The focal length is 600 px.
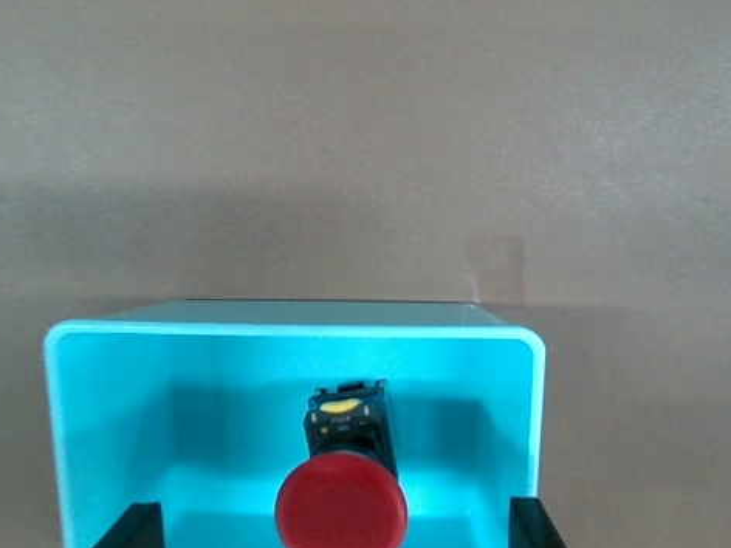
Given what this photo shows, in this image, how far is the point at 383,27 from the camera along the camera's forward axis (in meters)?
0.222

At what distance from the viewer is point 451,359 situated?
238 mm

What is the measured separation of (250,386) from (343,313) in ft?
0.213

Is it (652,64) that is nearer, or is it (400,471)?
(652,64)

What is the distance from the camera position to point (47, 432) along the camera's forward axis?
0.252 m

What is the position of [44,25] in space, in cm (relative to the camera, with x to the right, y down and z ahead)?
(-12.0, -9.3, 22.7)

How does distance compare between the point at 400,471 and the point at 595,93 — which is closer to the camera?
the point at 595,93

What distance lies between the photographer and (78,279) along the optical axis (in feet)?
0.791

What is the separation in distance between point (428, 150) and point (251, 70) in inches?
2.85

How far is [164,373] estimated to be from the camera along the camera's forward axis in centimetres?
23.9

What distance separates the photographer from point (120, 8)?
0.738 feet

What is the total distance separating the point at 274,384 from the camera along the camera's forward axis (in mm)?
244

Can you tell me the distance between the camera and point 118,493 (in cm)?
20.3

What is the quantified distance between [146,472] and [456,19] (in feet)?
0.668

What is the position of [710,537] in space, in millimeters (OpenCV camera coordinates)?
(146, 112, 247)

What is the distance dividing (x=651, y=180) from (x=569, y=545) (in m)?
0.155

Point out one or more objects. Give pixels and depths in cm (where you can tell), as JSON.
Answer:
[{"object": "cyan bin", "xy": [293, 321]}, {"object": "red button", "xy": [339, 511], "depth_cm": 16.6}]
